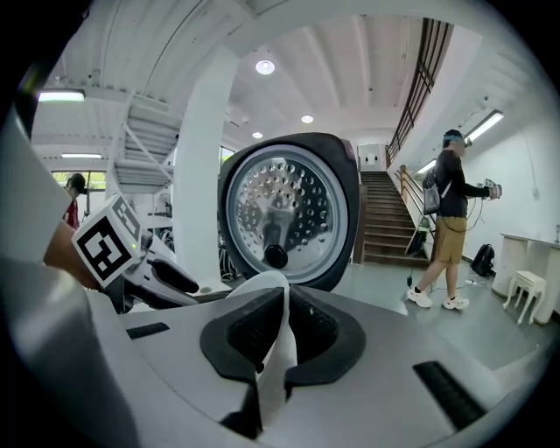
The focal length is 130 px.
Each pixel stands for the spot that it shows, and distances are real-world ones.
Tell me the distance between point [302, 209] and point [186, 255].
distance from point [302, 209] to point [186, 255] is roughly 0.852 m
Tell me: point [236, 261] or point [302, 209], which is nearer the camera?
From the camera's viewpoint, the closer of point [236, 261] and point [302, 209] is point [302, 209].
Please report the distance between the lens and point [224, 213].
The camera is separated from point [224, 213] by 0.264 m.
